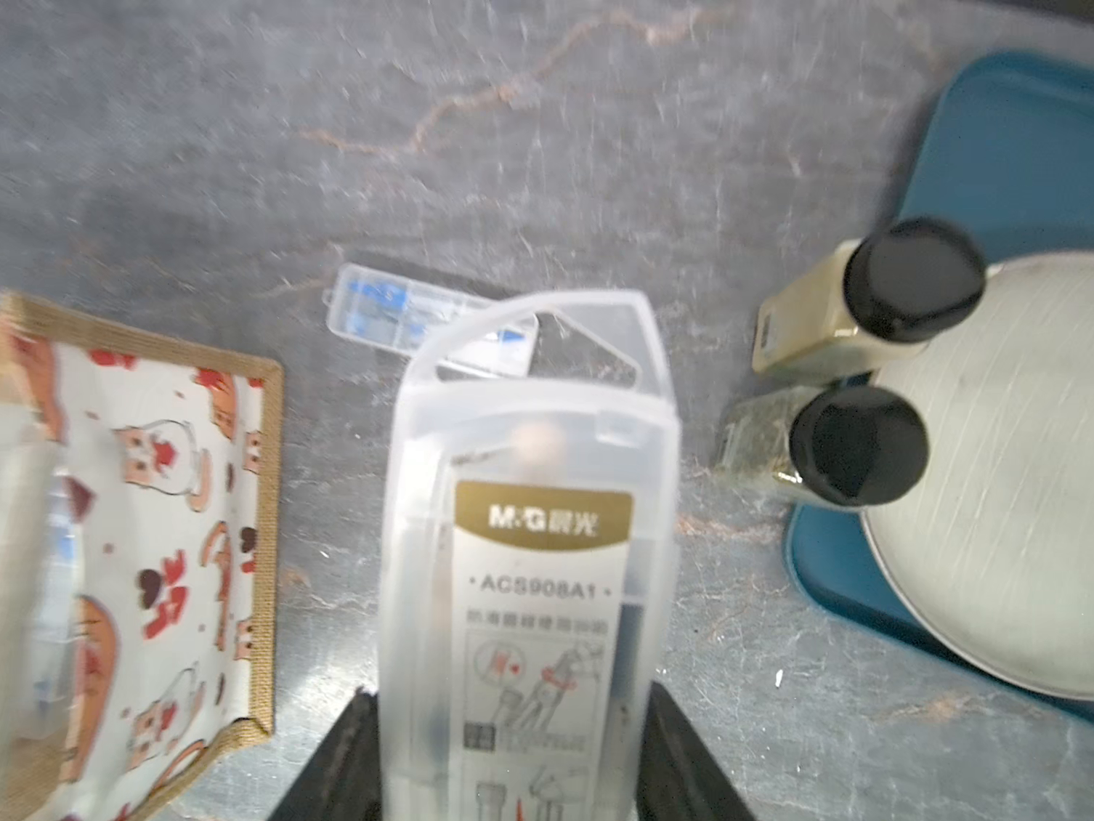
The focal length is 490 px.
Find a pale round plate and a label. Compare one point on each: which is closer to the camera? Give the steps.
Pale round plate: at (1046, 549), depth ≈ 25.2 cm
Label: at (537, 540), depth ≈ 6.6 cm
Comparison: 6.6 < 25.2
Closer to the camera: label
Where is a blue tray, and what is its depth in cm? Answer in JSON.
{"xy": [1060, 155], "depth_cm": 26.6}
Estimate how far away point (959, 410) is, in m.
0.26
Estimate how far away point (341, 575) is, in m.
0.30
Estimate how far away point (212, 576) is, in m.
0.24
